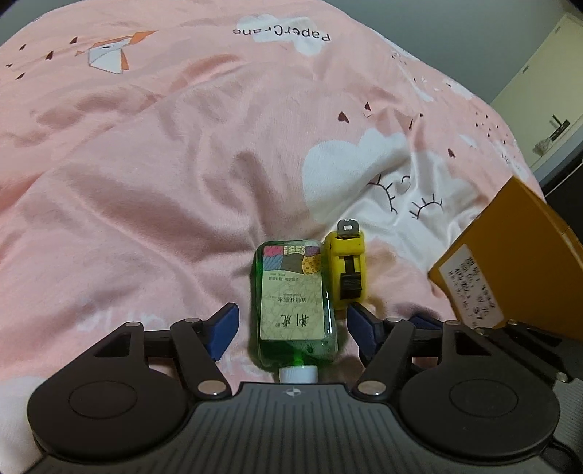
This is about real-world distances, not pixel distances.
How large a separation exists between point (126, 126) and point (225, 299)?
0.453 feet

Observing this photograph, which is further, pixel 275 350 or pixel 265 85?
pixel 265 85

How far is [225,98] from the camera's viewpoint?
0.186m

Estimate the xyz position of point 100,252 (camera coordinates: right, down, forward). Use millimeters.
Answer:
(-96, 4, 111)

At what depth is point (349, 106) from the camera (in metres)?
0.239

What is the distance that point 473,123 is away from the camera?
0.747 meters

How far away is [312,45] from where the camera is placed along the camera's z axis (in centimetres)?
37.2

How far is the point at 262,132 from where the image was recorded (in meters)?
0.186

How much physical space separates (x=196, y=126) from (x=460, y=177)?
28.1 centimetres

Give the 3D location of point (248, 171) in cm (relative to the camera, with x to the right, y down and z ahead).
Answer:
(-3.0, -4.9, 17.7)

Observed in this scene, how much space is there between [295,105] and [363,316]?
0.175 metres

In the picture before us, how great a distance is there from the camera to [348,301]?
6.07 inches

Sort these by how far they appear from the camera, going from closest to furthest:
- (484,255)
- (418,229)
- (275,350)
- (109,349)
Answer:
1. (109,349)
2. (275,350)
3. (484,255)
4. (418,229)

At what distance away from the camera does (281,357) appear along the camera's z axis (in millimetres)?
144

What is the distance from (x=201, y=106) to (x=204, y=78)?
0.209ft

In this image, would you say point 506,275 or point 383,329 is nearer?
point 383,329

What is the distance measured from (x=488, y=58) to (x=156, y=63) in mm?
2663

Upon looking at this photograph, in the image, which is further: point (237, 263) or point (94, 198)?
point (237, 263)

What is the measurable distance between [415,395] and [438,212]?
0.251 metres

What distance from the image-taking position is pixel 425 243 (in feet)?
0.768

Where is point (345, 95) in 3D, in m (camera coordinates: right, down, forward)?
(0.055, -0.156, 0.253)

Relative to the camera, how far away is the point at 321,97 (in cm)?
22.6

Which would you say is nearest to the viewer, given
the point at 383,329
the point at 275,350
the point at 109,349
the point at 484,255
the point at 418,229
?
the point at 109,349
